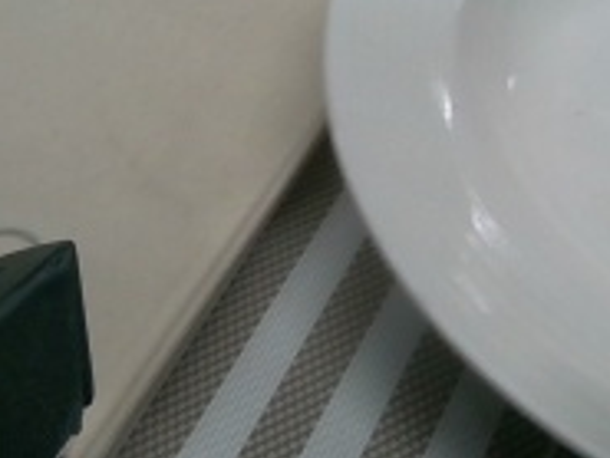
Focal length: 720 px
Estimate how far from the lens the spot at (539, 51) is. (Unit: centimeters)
18.2 cm
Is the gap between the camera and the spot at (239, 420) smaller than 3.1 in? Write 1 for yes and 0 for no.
0
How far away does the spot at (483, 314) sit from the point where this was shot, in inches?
5.0 in
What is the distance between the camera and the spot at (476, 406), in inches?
5.9 in
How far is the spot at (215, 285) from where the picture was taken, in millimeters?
156 mm
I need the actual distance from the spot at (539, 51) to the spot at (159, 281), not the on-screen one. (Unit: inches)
4.4 in
